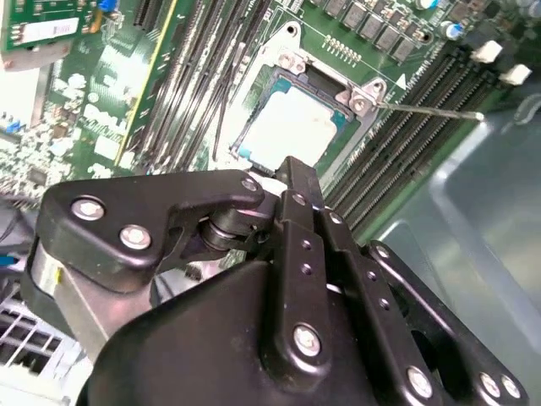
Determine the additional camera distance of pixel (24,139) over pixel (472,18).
47 mm
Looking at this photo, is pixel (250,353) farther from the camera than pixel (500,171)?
No
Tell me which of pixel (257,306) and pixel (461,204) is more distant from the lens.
Pixel (461,204)
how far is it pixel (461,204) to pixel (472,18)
95 mm
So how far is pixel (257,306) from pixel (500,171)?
160 mm
